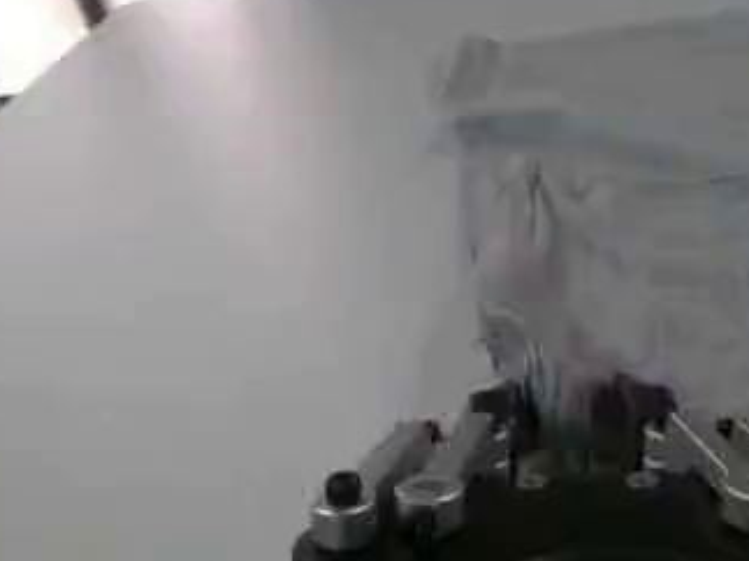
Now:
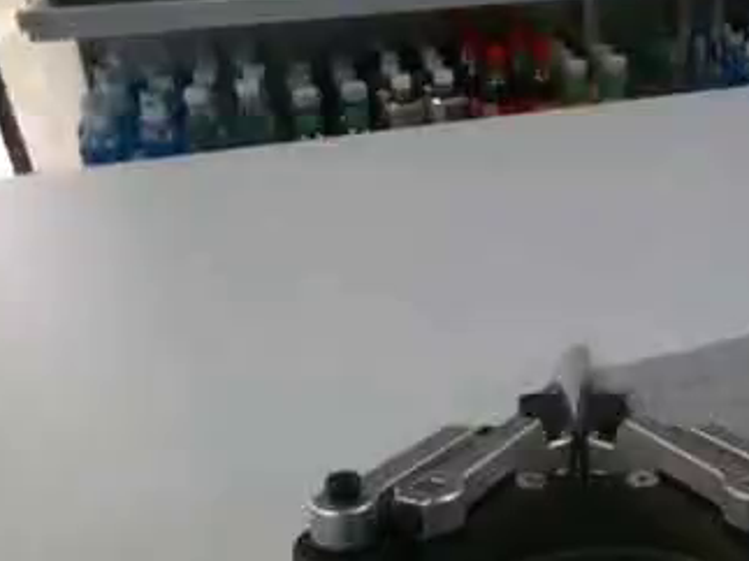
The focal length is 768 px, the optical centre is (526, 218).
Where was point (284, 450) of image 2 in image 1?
[373, 69]
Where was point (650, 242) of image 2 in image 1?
[587, 0]
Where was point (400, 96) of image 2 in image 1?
out of view
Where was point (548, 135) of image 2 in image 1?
out of view
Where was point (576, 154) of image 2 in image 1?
out of view
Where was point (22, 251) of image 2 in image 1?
[266, 11]
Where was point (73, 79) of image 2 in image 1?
out of view
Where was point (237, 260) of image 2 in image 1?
[368, 12]
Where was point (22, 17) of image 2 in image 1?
out of view
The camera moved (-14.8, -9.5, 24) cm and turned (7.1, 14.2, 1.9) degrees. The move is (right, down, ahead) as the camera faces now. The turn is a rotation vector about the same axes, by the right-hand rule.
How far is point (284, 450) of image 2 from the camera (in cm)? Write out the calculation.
In image 1: (373, 69)
Lens distortion: small
Corrected for the turn = (373, 69) rotated by (-7.1, -14.2, -1.9) degrees = (161, 167)
Parallax in y = 167 − 450 = -283 px
Pixels from centre = 167 − 218 = -51 px
Depth = (focal length × move down − pixels from centre × move ahead) ÷ parallax = (768 × (-9.5) − (-51) × 24) ÷ (-283) = (-7296 − (-1224)) ÷ (-283) = -6072 ÷ (-283) = 21.5 cm
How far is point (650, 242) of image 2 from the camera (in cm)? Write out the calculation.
In image 1: (587, 0)
Lens distortion: small
Corrected for the turn = (587, 0) rotated by (-7.1, -14.2, -1.9) degrees = (390, 100)
Parallax in x = 390 − 650 = -260 px
Pixels from centre = 390 − 526 = -136 px
Depth = (focal length × move right − pixels from centre × move ahead) ÷ parallax = (768 × (-14.8) − (-136) × 24) ÷ (-260) = (-11366.4 − (-3264)) ÷ (-260) = -8102.4 ÷ (-260) = 31.2 cm
